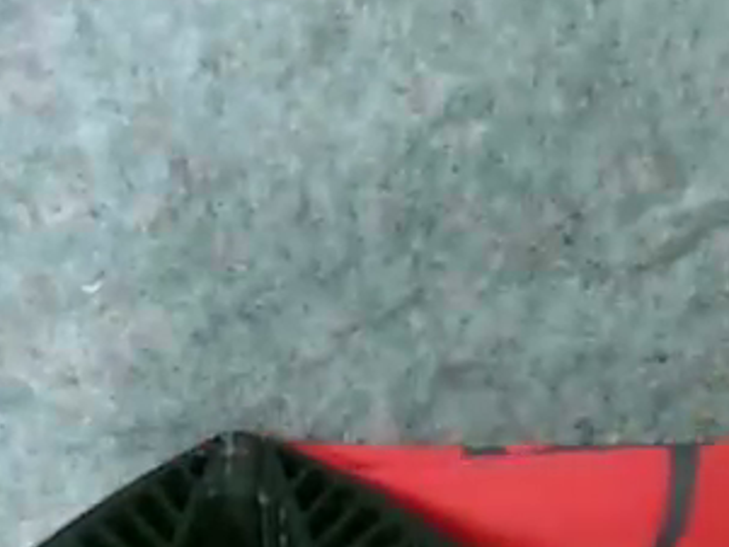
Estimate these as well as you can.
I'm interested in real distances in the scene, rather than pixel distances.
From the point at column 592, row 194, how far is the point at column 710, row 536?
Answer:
Approximately 0.038m.
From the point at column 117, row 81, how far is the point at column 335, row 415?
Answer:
Approximately 0.044m.
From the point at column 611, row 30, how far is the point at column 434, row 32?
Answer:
Approximately 0.019m.
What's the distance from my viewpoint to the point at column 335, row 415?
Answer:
Approximately 0.123m.
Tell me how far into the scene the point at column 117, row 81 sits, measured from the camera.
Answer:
Approximately 0.117m.
